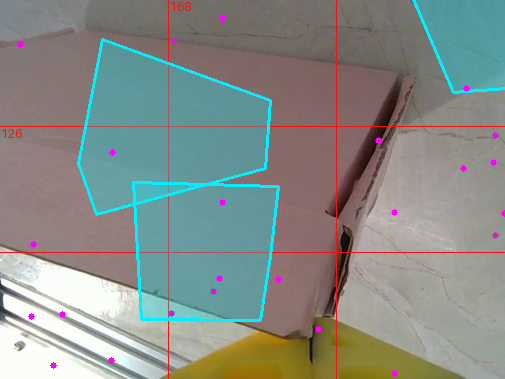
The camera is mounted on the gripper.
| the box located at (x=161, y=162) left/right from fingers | left 4.1 cm |
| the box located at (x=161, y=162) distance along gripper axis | 3.6 cm |
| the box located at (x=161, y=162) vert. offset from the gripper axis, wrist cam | up 2.8 cm |
